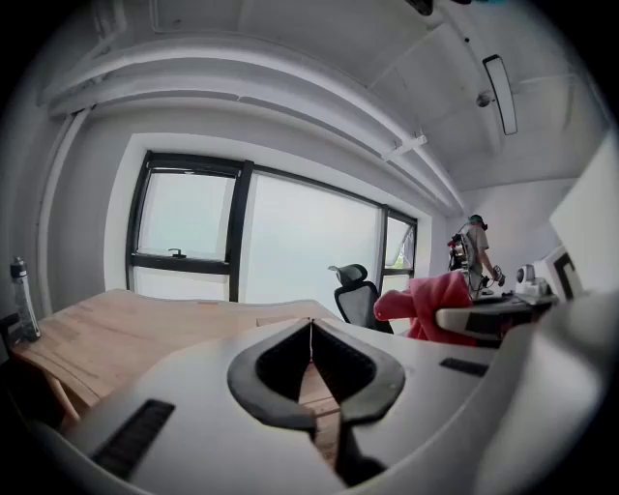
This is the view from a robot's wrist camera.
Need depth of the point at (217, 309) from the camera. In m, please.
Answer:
About 0.660 m.
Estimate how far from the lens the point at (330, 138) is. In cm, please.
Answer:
About 105.6 cm.
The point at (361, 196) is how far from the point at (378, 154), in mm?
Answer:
About 540 mm.
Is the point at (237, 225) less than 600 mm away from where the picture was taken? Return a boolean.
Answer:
False
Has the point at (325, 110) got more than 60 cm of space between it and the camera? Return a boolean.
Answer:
True
